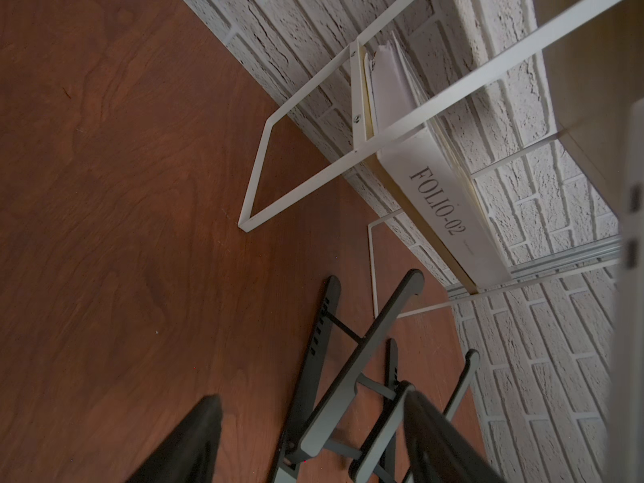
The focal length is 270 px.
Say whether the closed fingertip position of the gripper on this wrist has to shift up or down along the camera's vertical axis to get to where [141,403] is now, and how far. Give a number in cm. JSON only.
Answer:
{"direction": "down", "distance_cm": 5.0}

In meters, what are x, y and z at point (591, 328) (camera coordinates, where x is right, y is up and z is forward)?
(0.661, -0.200, 0.677)

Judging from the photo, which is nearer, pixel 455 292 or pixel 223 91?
pixel 223 91

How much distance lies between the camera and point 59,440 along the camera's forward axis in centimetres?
14.4

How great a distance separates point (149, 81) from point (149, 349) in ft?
0.82

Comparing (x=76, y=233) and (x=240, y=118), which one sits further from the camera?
(x=240, y=118)

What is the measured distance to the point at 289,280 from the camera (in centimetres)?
33.3

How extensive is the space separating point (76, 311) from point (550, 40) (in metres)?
0.32

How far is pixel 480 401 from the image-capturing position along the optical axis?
2.445ft

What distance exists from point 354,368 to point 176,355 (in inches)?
6.25

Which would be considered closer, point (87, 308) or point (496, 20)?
point (87, 308)

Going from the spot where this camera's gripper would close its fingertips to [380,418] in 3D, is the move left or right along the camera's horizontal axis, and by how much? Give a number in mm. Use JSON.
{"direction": "right", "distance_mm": 66}

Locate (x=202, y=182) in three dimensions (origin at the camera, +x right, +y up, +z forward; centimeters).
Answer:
(-12.7, 5.8, 28.5)

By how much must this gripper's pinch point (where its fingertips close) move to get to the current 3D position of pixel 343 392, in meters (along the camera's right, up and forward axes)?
(0.022, -0.082, 0.162)

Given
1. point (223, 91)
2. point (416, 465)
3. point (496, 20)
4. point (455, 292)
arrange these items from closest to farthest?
point (416, 465)
point (223, 91)
point (496, 20)
point (455, 292)

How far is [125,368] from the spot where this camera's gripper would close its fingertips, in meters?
0.16

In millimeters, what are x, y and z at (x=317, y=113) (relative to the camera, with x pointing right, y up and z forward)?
(-10, 219, 502)

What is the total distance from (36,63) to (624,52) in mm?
429

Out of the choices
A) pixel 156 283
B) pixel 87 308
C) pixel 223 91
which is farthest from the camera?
pixel 223 91

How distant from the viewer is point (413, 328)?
0.57 metres

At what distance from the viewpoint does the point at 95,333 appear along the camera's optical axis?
17.3 centimetres

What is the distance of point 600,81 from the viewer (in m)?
0.24

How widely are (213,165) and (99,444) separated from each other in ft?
0.81

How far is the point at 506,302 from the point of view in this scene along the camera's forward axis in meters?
0.82

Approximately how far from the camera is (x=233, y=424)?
219 mm

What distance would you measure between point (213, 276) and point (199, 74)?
251 mm

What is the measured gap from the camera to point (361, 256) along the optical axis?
0.51 metres
